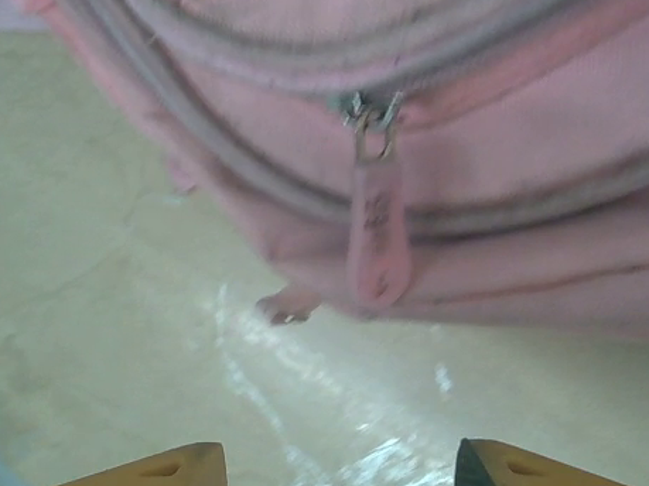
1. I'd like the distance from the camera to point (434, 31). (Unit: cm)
Depth: 8.6 centimeters.
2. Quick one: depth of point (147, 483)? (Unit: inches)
About 2.9 inches.
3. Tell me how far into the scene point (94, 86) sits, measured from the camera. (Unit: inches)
8.5 inches, roughly.
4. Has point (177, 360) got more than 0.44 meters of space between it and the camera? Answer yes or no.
no
